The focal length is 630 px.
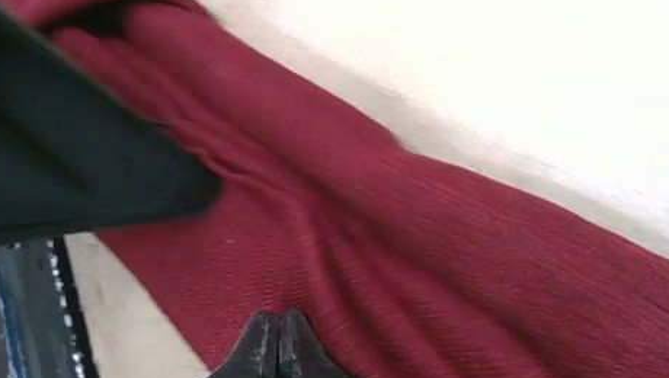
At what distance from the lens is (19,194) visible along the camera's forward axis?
5.94 inches

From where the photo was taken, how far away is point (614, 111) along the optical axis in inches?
4.56

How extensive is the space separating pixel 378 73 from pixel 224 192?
52 mm

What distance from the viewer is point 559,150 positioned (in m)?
0.122

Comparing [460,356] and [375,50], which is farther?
[375,50]

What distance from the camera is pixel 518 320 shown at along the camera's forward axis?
0.118 metres

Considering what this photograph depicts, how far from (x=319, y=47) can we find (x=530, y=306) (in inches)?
3.43

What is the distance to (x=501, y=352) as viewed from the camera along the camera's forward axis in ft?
0.390

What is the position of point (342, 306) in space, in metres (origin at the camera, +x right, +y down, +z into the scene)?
(0.002, 0.026, 0.139)

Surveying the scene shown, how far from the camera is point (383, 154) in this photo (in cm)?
14.1

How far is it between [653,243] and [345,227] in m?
0.063

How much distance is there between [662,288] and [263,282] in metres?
0.088

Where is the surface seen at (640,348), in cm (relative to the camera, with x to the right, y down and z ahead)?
(5.0, 2.6, 10.5)

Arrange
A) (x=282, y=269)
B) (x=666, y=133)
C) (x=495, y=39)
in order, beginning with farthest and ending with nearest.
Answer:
(x=282, y=269), (x=495, y=39), (x=666, y=133)

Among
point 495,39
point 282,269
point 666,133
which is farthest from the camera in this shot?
point 282,269

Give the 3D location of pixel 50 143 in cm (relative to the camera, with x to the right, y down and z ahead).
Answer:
(-7.0, -1.1, 15.2)

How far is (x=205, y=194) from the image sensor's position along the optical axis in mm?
172

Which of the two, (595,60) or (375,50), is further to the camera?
(375,50)

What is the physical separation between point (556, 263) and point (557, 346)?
0.015 metres

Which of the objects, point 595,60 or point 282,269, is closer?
point 595,60

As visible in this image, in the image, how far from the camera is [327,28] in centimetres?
16.6

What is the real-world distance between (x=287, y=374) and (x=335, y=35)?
94mm

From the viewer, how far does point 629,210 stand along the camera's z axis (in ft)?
0.369
